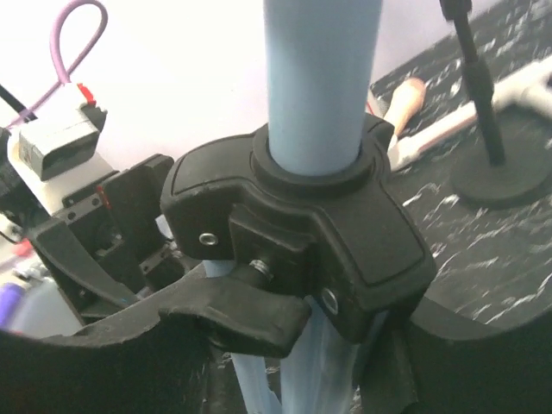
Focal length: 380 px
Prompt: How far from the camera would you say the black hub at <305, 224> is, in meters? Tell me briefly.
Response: Along the camera's viewing axis, the black hub at <305, 224> is 0.085 m out.

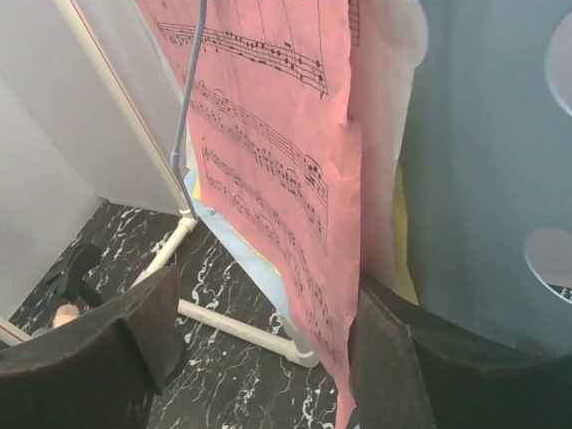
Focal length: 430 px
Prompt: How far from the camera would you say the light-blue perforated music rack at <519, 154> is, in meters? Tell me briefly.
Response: Along the camera's viewing axis, the light-blue perforated music rack at <519, 154> is 0.086 m out.

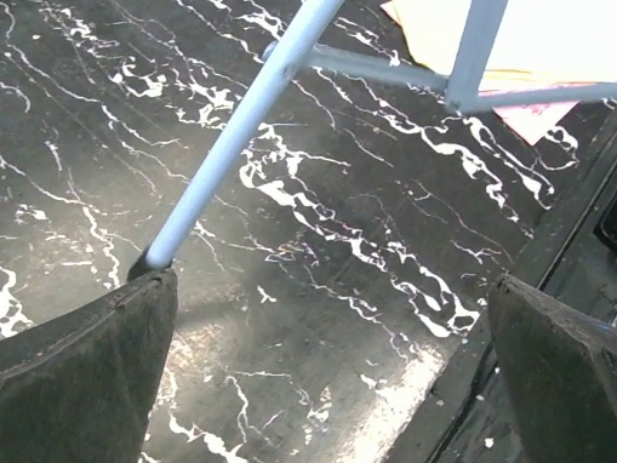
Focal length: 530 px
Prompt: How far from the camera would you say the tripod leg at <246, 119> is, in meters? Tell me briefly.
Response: Along the camera's viewing axis, the tripod leg at <246, 119> is 0.237 m out.

